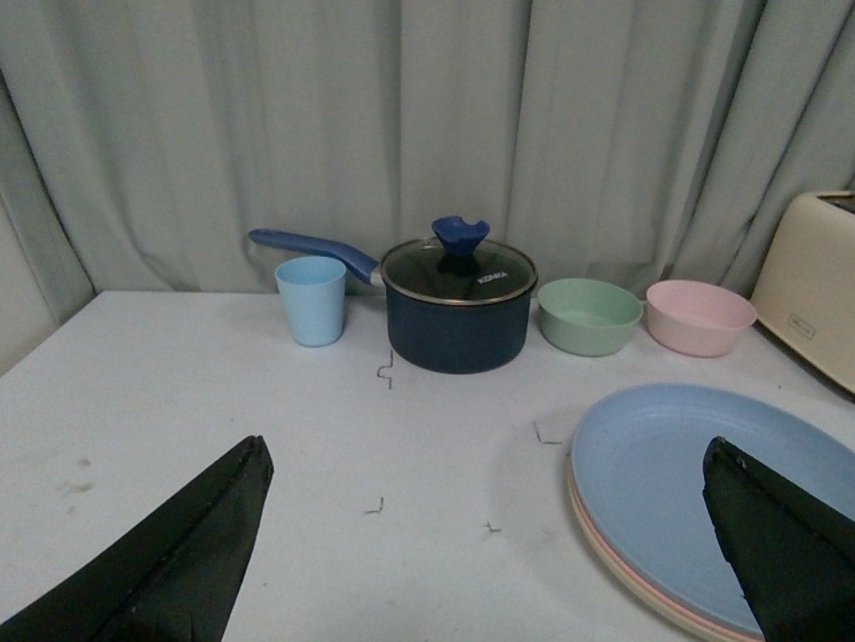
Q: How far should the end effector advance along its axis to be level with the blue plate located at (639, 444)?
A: ~10.4 in
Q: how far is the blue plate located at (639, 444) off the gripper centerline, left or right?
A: right by 6.8 in
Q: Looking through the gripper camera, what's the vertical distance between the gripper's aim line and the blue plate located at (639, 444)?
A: down by 9.6 in
